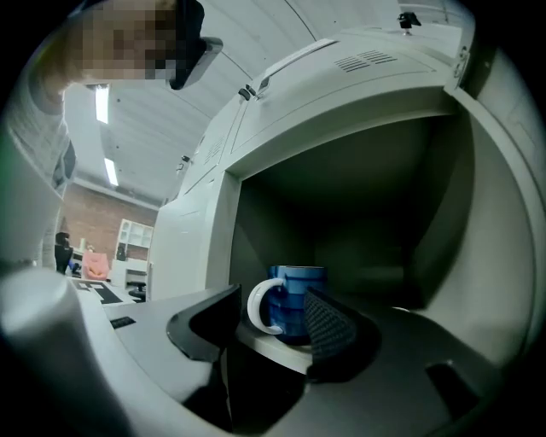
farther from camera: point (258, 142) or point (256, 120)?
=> Farther: point (256, 120)
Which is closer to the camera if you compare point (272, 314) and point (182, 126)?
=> Point (272, 314), I think.
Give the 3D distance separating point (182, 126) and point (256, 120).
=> Around 208.4cm, point to point.
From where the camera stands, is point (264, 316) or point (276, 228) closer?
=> Point (264, 316), I think.
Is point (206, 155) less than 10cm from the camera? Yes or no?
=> no
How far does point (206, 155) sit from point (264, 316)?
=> My estimate is 32.3cm.
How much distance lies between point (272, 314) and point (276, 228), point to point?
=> My estimate is 17.4cm.
